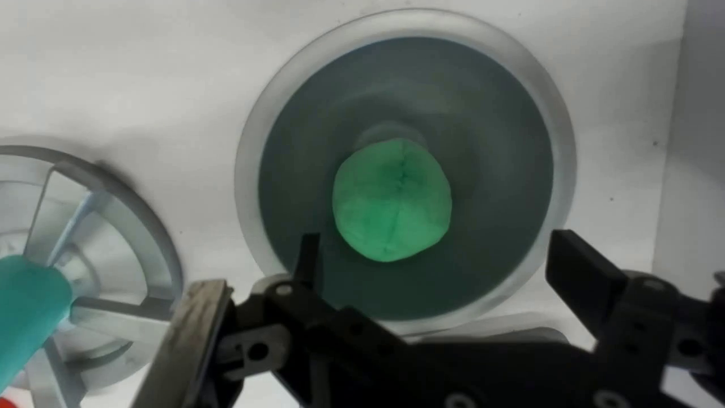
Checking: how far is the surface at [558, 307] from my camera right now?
227 mm from the camera.
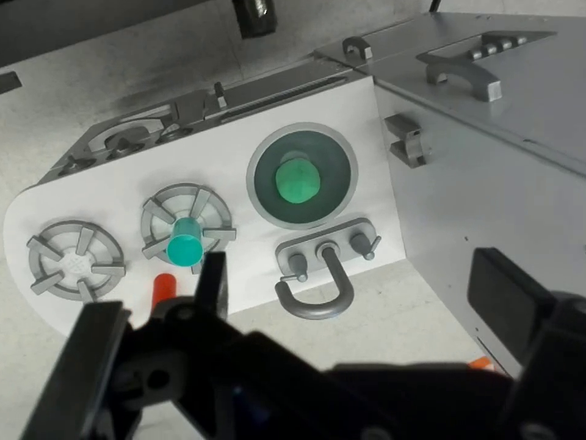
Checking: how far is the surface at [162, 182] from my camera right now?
613 mm from the camera.
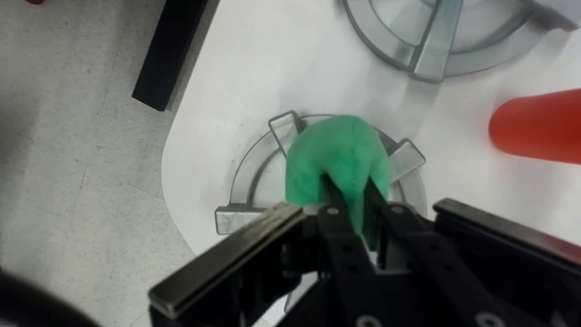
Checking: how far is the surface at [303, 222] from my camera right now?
122 mm from the camera.
